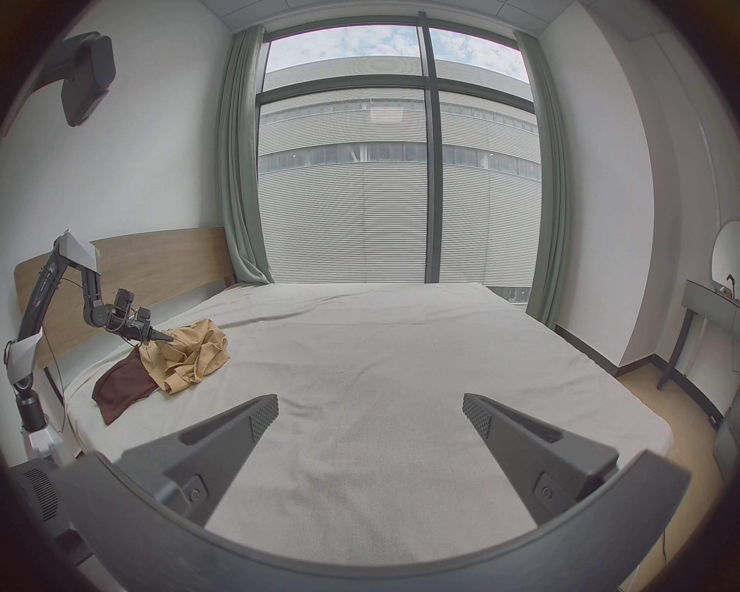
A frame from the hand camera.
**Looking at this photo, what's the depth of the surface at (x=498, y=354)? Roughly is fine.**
22 in

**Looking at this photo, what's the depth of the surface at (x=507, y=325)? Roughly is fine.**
29 in

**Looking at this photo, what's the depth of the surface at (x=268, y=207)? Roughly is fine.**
55 in

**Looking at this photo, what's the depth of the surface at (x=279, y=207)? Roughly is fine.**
56 in

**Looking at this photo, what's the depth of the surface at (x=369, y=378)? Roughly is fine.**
19 in

